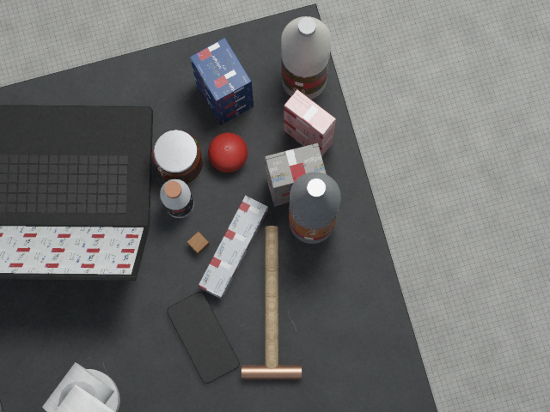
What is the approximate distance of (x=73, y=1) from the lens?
318.9 centimetres

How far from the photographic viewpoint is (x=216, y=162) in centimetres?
231.3

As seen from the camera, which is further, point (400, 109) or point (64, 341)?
point (400, 109)

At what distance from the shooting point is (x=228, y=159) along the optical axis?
90.65 inches

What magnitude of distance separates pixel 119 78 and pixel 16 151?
0.798 ft

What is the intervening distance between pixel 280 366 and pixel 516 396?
3.061 feet

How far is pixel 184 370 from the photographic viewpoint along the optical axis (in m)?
2.29

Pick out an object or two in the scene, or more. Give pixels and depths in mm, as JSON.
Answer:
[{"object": "bottle", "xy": [177, 198], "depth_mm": 2230}, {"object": "box", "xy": [290, 170], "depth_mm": 2185}]

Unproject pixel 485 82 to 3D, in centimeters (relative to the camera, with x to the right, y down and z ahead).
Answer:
(53.6, -31.4, 314.0)

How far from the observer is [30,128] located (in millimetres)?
2371

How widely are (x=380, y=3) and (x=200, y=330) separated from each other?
123.3cm

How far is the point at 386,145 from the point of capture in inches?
122.48

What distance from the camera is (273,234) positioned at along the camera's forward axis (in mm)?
2316

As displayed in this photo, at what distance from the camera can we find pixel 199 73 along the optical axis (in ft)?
7.30

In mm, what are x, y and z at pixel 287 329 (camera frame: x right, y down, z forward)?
(23, 230, 2307)

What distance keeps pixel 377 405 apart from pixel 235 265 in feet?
1.21

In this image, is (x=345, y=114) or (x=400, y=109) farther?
(x=400, y=109)

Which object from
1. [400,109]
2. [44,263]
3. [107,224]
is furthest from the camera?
[400,109]
